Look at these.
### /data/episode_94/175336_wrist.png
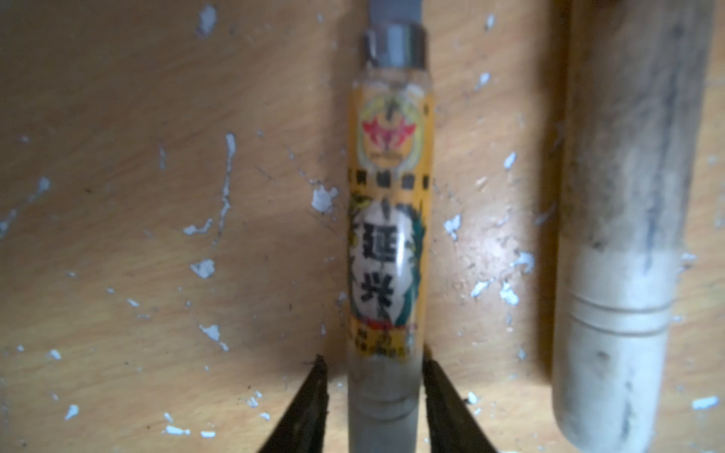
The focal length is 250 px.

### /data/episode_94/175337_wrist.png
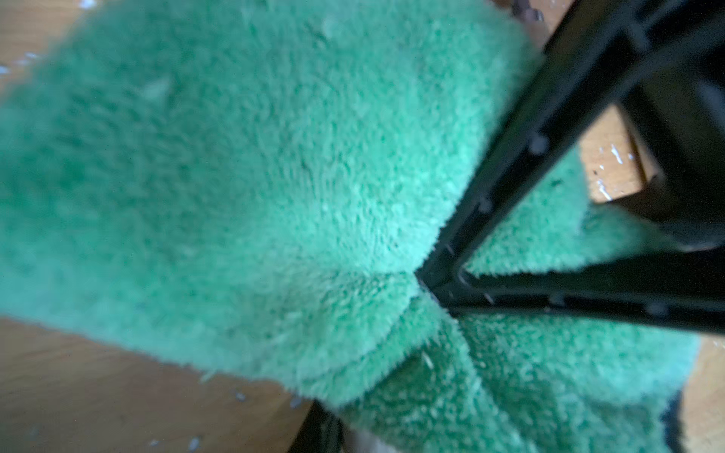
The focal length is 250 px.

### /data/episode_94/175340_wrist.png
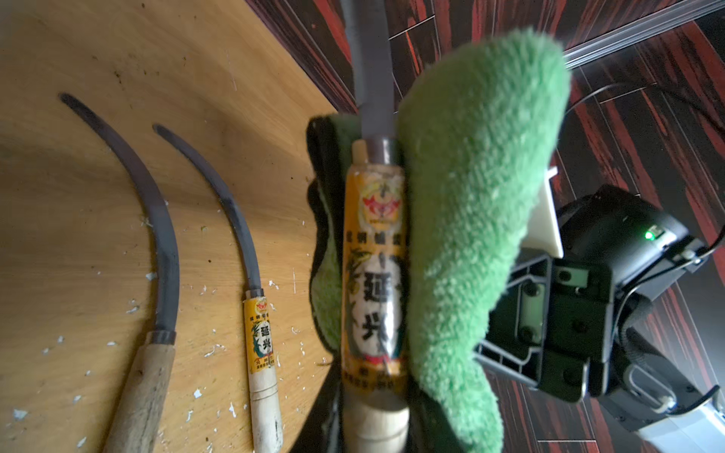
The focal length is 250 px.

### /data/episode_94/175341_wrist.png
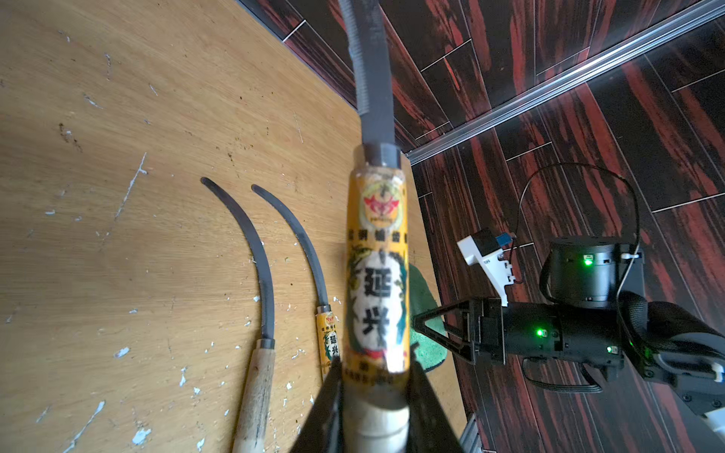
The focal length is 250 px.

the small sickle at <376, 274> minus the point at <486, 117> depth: -0.659 metres
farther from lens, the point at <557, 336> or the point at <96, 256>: the point at <557, 336>
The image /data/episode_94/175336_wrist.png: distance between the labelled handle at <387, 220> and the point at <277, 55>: 0.051 metres
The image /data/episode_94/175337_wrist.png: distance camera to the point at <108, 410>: 0.078 metres
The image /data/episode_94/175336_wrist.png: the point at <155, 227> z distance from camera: 0.085 metres
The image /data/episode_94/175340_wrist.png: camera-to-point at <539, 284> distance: 0.133 metres
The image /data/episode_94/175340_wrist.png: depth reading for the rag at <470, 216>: 0.059 metres
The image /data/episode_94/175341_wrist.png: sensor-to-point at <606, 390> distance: 0.541 metres
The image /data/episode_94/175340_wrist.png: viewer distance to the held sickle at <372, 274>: 0.065 metres
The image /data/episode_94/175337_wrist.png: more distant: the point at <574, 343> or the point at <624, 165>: the point at <624, 165>
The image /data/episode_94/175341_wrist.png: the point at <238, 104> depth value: 0.310 metres
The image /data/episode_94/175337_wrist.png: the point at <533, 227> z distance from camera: 0.058 metres
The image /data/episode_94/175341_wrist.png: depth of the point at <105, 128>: 0.197 metres
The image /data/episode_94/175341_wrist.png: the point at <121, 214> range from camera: 0.190 metres
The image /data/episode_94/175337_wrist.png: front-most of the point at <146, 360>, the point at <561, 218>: the point at <561, 218>
